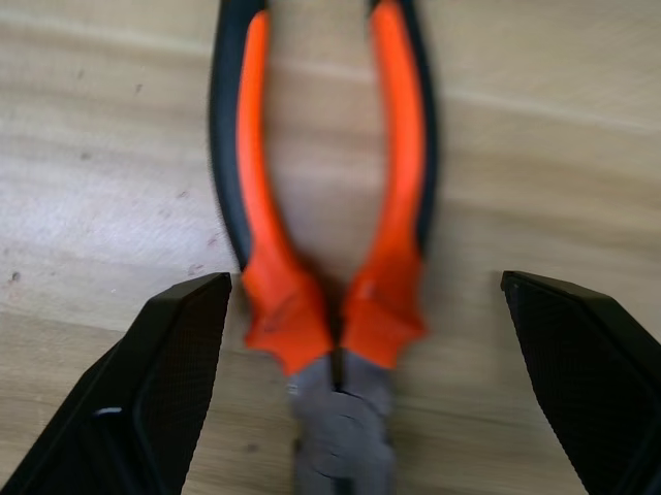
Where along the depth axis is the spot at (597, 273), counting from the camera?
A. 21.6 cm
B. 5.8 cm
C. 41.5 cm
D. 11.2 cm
D. 11.2 cm
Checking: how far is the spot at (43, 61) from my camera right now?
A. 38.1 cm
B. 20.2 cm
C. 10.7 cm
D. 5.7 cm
C. 10.7 cm
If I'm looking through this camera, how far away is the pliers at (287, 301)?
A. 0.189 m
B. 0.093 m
B. 0.093 m
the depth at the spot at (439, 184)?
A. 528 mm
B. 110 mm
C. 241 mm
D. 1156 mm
B. 110 mm
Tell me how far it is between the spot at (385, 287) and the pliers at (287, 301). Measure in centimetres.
2.3 cm
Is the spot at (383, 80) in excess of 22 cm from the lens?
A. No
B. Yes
A. No
